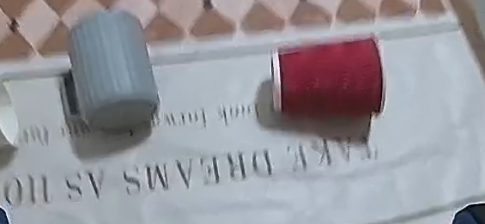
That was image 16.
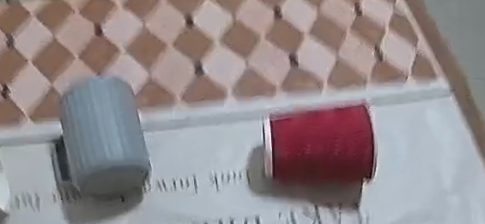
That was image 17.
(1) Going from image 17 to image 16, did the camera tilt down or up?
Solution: down
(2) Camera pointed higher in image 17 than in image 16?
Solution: yes
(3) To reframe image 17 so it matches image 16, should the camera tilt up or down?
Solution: down
